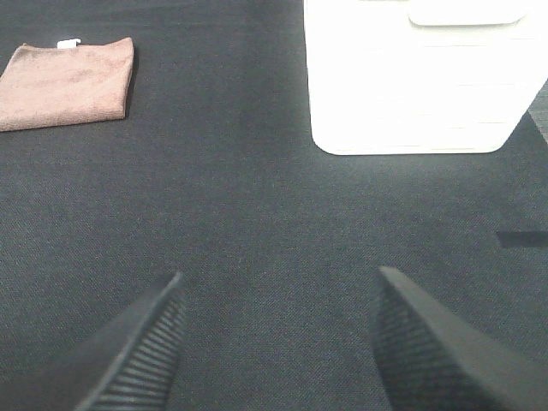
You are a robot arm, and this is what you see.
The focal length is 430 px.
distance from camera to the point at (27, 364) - 13.5 inches
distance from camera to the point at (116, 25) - 26.1 inches
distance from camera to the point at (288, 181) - 18.1 inches
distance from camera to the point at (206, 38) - 25.1 inches
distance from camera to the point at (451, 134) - 17.4 inches
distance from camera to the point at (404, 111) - 16.4 inches
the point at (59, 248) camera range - 16.2 inches
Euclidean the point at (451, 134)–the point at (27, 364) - 17.2 inches
